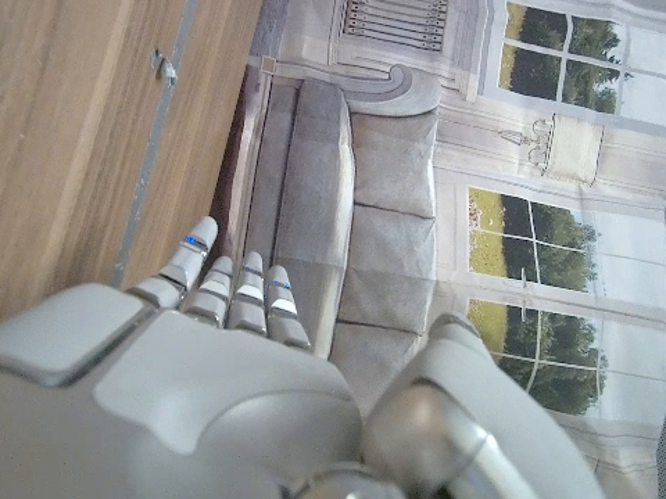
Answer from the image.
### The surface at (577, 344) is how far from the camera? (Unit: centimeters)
about 55.8 cm

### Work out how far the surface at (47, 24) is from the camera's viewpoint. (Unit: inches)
about 4.8 in

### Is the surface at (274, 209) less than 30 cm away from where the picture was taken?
no

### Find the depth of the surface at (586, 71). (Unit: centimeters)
about 65.0 cm

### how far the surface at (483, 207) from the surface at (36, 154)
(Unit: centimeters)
about 60.3 cm

